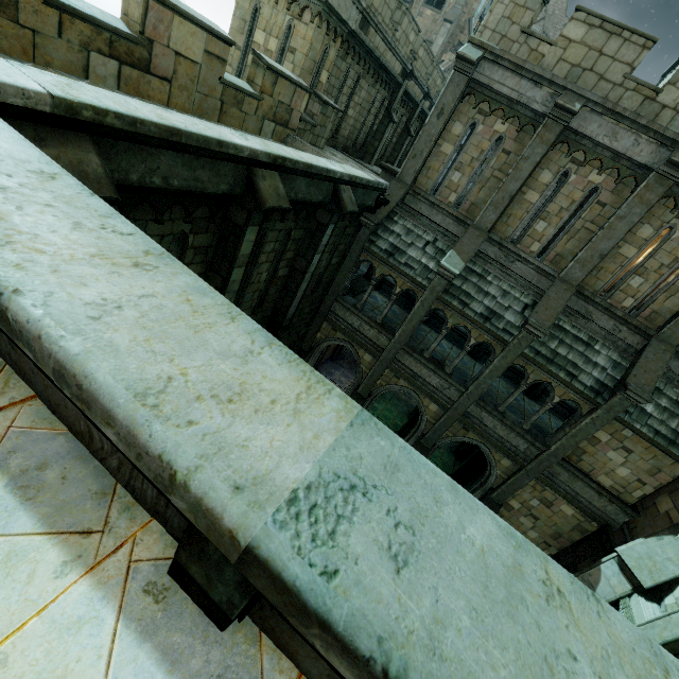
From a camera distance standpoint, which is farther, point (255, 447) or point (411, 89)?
point (411, 89)

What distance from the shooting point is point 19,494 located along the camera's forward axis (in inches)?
50.8

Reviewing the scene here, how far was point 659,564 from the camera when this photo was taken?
878cm

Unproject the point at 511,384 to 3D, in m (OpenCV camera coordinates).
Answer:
(8.60, 2.25, 16.94)

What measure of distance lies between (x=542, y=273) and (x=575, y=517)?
8.52 m

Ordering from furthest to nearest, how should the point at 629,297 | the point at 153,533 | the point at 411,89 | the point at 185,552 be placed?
the point at 411,89 > the point at 629,297 > the point at 153,533 > the point at 185,552

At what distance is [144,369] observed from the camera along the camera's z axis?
4.06 ft

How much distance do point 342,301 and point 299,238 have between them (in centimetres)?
457

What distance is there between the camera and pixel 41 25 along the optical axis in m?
5.47

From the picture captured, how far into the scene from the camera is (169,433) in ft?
3.58

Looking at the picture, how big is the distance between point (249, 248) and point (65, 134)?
359 centimetres

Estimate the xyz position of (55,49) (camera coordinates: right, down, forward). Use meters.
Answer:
(-4.81, -4.92, 5.76)

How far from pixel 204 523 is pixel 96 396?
54 cm

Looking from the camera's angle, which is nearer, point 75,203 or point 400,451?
point 400,451

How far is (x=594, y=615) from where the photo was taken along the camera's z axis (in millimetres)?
1299

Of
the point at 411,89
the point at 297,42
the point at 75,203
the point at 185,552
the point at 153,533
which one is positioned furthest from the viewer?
the point at 411,89

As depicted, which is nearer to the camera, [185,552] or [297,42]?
[185,552]

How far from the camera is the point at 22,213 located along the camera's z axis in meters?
1.60

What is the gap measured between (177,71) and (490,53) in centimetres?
871

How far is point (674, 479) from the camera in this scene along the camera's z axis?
405 inches

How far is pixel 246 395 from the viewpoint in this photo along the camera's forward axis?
4.47ft

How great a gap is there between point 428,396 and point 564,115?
9.54 metres

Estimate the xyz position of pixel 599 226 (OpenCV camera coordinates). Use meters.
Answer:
(7.87, -3.41, 10.26)
